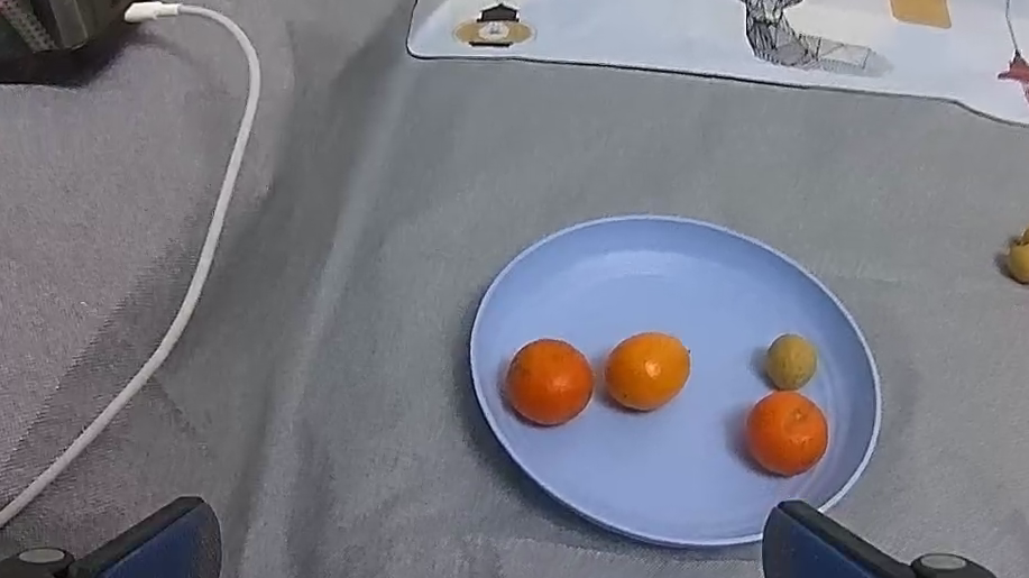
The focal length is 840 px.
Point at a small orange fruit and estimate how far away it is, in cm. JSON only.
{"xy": [549, 384], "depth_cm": 35.1}
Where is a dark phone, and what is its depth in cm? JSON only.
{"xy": [56, 29], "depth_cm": 27.8}
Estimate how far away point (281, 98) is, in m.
0.349
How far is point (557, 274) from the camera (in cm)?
41.6
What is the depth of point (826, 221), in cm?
47.7
